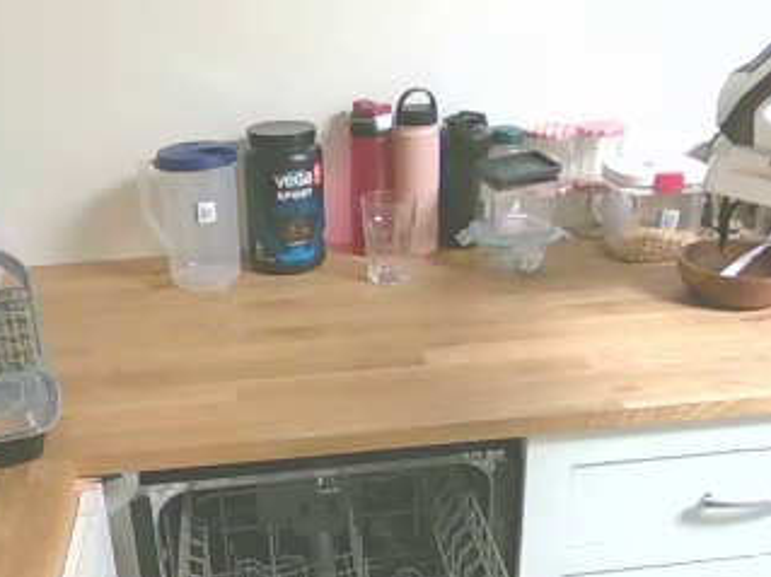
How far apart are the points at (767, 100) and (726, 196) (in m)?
0.279
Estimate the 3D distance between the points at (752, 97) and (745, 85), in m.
0.028
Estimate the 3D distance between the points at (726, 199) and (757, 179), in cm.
5.2
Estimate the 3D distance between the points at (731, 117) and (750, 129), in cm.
2.6
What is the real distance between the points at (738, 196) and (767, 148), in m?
0.180
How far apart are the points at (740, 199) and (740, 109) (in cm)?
24.3
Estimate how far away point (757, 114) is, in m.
1.112
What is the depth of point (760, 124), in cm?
112.6
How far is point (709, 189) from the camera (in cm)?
133.6
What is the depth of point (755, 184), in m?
1.305
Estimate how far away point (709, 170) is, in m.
1.321
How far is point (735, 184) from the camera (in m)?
1.316
